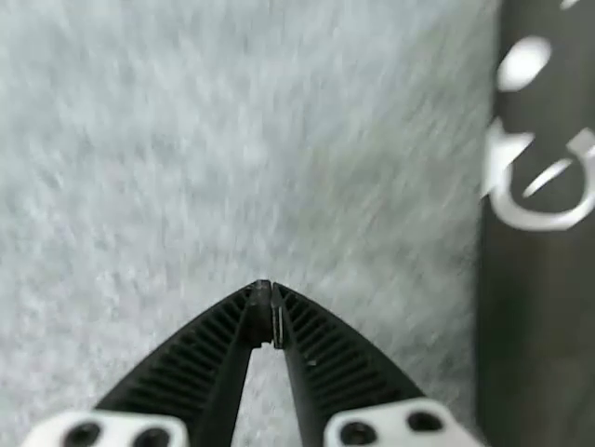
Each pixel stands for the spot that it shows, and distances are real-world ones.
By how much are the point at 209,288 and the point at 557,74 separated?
0.429 ft

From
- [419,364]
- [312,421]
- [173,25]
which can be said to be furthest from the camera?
[419,364]

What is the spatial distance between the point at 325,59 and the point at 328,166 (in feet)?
0.110

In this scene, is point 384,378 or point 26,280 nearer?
point 384,378

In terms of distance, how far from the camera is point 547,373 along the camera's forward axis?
0.146 metres

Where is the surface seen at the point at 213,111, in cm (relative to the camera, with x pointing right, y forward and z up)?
(-2.4, 13.6, 3.5)

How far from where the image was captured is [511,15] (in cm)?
13.1

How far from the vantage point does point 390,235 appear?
0.480 feet

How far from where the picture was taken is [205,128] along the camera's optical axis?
137 mm

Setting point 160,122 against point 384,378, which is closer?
point 384,378

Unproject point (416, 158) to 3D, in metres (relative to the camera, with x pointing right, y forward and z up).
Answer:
(0.043, 0.141, 0.020)

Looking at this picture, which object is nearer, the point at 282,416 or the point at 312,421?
the point at 312,421

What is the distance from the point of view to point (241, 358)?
10.6 centimetres

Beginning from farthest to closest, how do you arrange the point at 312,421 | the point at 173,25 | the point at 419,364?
the point at 419,364 → the point at 173,25 → the point at 312,421

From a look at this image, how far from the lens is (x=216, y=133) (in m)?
0.138

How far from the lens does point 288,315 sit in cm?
11.2

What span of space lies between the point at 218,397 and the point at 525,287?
11.1 centimetres

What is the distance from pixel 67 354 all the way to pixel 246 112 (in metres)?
0.106

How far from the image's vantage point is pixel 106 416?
2.95 inches

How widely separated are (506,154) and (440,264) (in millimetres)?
42

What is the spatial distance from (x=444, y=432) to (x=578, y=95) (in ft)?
0.369

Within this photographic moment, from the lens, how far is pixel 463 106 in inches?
5.43

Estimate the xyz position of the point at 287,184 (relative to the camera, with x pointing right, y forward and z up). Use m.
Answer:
(0.000, 0.142, 0.012)
